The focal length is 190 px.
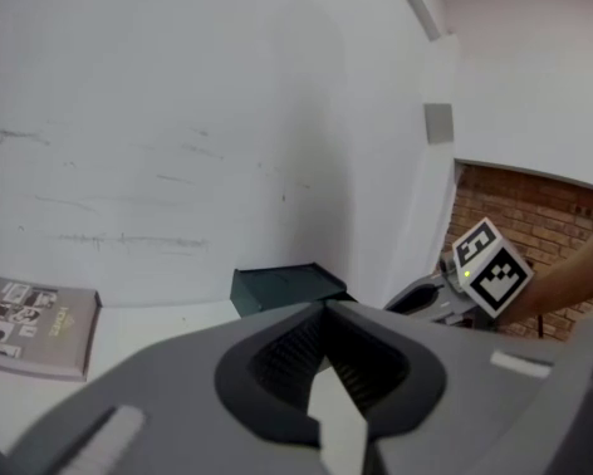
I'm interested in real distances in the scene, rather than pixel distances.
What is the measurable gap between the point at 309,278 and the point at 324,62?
1.863ft

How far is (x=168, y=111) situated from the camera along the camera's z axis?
0.247 metres

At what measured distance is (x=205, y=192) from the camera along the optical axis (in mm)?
336

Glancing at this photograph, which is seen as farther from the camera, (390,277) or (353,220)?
(390,277)

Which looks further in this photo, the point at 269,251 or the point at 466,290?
the point at 269,251

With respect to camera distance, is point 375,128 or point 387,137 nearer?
point 375,128

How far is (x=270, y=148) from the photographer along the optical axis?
1.245 ft

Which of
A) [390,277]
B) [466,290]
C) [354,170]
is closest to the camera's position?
[466,290]

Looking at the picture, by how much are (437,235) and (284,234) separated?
2.921 feet

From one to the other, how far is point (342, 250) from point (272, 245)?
0.921ft

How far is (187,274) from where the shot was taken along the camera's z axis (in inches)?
14.36

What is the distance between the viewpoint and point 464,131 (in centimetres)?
66.8

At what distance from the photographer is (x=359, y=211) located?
2.088ft

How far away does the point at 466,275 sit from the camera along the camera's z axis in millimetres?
144

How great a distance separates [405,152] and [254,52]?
72.5cm

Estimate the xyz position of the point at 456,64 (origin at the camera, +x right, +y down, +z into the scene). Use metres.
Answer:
(0.818, -0.877, 0.528)

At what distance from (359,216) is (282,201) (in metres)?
0.330

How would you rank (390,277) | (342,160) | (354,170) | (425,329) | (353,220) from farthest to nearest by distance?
(390,277) → (353,220) → (354,170) → (342,160) → (425,329)

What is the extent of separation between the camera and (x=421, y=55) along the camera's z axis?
581mm

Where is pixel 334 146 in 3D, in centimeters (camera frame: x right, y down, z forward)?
(10.4, -25.1, 47.6)

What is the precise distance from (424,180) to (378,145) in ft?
1.572

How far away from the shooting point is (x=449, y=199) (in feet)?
2.780

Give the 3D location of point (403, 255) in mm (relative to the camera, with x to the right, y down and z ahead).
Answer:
(589, 113, 953)
